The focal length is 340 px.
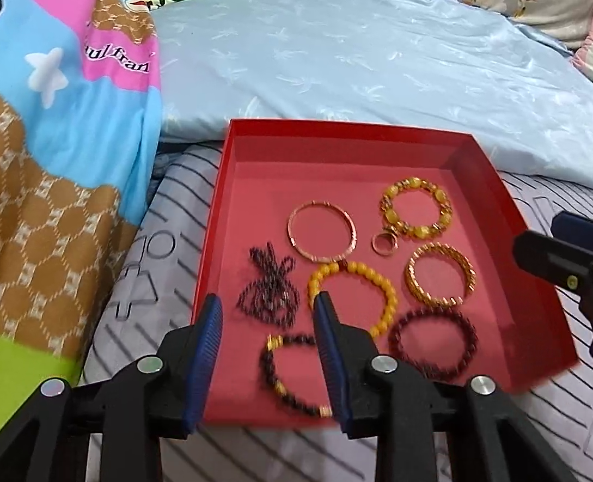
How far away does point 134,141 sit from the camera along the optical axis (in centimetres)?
27.4

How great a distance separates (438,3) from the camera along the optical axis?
27.77 inches

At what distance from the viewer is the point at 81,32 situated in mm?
256

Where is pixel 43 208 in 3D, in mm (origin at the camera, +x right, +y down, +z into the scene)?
(-202, -23, 212)

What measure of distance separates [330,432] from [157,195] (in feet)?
0.80

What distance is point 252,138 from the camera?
291 millimetres

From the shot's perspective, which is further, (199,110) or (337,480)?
(199,110)

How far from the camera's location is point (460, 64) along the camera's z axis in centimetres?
44.6

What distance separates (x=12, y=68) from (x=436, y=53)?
22.59 inches

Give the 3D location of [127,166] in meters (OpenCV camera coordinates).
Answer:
(-0.148, -0.064, 0.264)

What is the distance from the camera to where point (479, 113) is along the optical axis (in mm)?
349

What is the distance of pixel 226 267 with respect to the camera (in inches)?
9.43

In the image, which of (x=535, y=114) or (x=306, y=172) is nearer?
(x=306, y=172)

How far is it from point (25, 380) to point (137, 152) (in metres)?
0.22

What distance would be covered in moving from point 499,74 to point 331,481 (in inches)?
24.02

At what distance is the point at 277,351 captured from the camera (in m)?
0.20

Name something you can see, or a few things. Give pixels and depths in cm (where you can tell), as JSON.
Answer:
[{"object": "red tray", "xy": [533, 296], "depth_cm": 20.6}, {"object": "dark chain", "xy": [269, 291]}, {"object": "thin bangle", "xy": [323, 231]}, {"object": "yellow bead bracelet", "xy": [375, 291]}]
